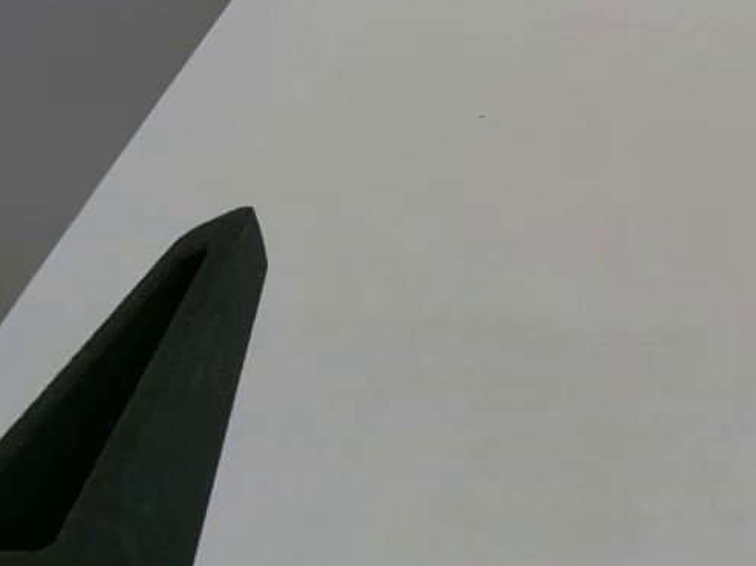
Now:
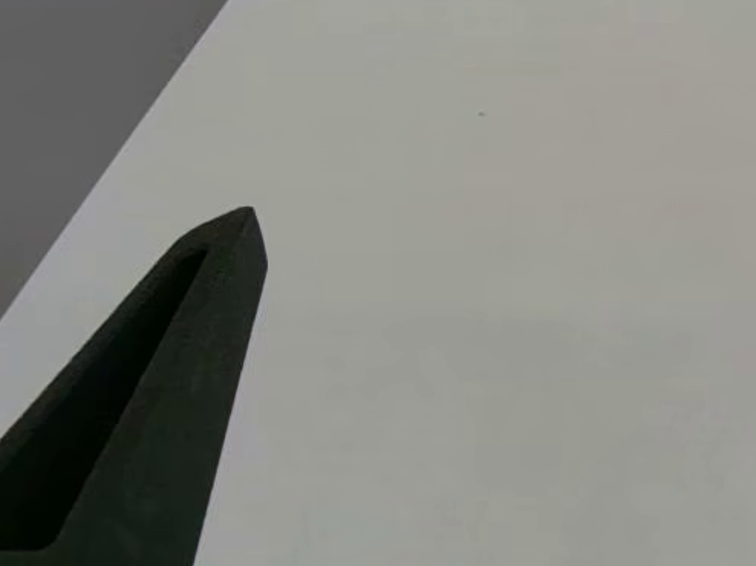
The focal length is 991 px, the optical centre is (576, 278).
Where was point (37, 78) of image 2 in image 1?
[37, 82]
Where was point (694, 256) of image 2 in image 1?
[691, 257]
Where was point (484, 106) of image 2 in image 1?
[483, 108]
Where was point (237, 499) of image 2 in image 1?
[237, 499]
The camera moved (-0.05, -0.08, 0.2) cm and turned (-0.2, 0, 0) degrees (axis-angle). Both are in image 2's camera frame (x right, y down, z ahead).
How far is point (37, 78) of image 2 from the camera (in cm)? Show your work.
In image 1: (37, 82)
Lens distortion: small
Without the rotation = (37, 82) rotated by (0.2, 0, 0) degrees = (37, 78)
Shift in x = 37 - 37 = 0 px, too small to triangulate
Depth by eye: about 79.9 cm
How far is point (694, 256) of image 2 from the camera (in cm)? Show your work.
In image 1: (691, 257)
Lens distortion: small
Without the rotation = (691, 257) rotated by (0.2, 0, 0) degrees = (691, 254)
Shift in x = 691 - 694 = -3 px, too small to triangulate
Depth by eye: about 44.0 cm
